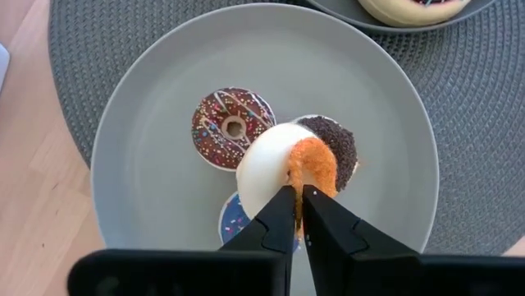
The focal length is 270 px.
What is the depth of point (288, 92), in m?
0.167
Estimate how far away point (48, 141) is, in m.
0.157
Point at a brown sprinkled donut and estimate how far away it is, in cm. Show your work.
Position in the image: (234, 116)
Opposite edges: (201, 155), (255, 93)
Size in pixels = √((255 - 201)² + (155 - 93)²) = 82 px
True size ≈ 4.7 cm
Depth = focal length × true size / size in pixels = 270 × 4.7 / 82 = 15.5 cm
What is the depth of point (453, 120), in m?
0.179
